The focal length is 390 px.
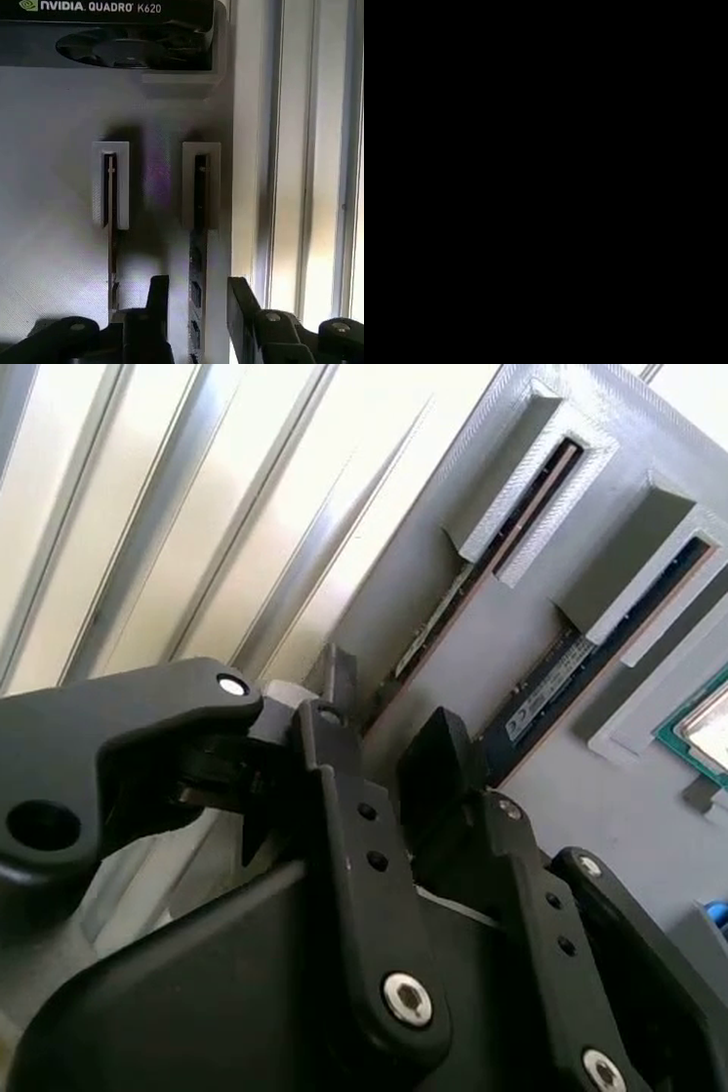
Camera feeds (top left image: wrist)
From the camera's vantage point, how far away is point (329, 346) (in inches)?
4.24

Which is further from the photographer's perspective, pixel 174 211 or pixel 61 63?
pixel 174 211

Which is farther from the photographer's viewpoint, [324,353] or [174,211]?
[174,211]

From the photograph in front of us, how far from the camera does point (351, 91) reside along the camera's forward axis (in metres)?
0.182

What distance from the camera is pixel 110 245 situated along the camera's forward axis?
15.5cm

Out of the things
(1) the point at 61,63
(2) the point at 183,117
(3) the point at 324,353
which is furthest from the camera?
(2) the point at 183,117

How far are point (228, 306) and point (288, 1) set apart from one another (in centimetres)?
13.8

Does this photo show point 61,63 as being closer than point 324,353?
No

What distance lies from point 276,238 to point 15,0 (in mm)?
145

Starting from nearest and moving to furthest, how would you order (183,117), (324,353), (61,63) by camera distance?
(324,353), (61,63), (183,117)

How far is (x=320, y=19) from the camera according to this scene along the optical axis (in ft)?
0.584

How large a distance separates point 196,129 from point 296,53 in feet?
0.194

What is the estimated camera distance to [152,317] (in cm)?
11.0

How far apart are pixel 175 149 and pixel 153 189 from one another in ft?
0.068

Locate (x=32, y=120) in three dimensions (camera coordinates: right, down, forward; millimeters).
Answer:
(-67, -27, 169)

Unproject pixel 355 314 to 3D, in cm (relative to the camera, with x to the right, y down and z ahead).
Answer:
(8.4, 6.4, 19.1)

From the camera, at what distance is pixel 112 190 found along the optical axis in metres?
0.151

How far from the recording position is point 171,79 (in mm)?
136

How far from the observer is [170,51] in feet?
0.415

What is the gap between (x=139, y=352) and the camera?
92 millimetres

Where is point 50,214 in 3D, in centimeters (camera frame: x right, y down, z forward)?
(-5.9, 1.4, 17.3)

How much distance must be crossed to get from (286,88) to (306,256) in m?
0.080

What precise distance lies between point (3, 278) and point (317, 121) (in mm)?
162
